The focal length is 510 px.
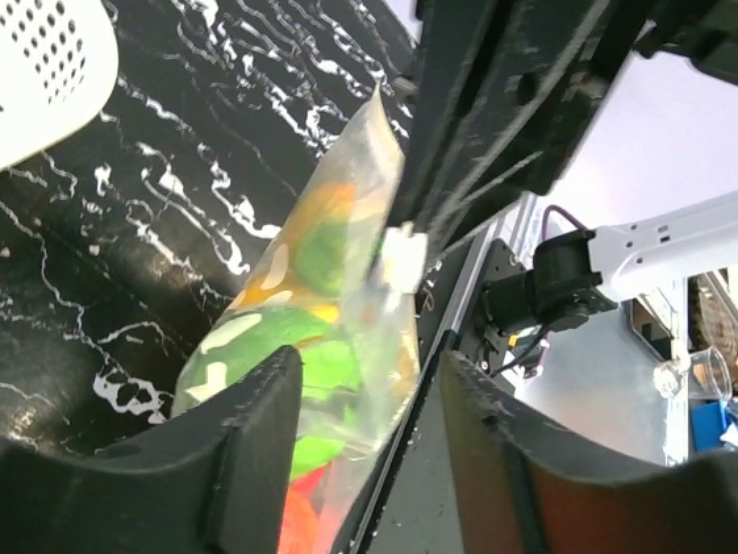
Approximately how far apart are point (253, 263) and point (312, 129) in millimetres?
165

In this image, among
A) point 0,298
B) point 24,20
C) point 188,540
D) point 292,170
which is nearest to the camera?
point 188,540

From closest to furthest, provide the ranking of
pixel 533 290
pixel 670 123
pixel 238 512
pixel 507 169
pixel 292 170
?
pixel 238 512
pixel 507 169
pixel 292 170
pixel 533 290
pixel 670 123

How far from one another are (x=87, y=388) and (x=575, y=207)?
2.505ft

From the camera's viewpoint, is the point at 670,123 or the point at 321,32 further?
the point at 670,123

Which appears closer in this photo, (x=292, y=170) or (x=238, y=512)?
(x=238, y=512)

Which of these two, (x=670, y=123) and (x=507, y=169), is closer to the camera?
(x=507, y=169)

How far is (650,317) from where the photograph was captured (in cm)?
91.3

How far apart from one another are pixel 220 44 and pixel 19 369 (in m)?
0.319

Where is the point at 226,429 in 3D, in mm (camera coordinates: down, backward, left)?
(26, -87, 24)

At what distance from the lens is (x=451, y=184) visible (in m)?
0.160

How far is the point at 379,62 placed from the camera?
0.614m

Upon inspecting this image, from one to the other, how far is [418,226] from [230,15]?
41.7cm

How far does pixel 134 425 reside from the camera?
324 mm

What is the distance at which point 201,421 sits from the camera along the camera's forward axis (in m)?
0.091

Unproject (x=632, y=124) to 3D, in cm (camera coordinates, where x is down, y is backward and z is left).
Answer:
(-21.4, -71.5, -36.9)

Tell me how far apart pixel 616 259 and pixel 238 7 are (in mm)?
425

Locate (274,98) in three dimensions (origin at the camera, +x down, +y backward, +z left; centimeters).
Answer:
(-16.8, -48.7, 8.9)

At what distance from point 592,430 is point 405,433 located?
0.350m

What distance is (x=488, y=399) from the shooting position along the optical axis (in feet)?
0.347

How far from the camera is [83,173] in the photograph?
352 mm

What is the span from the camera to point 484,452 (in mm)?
91

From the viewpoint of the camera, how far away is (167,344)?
1.160 ft
